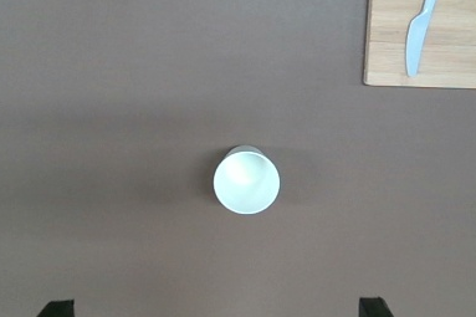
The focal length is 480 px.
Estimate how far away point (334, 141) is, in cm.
63.9
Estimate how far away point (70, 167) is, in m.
0.64
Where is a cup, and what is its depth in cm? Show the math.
Location: (247, 178)
Edge pixels: (223, 159), (269, 205)
Size in the image = sqrt((269 - 223)^2 + (205 - 159)^2) = 65 px
Actual size: about 7.6 cm
Distance from the camera = focal length * actual size / size in the image = 480 * 7.6 / 65 = 56.1 cm
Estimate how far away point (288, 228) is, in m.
0.66
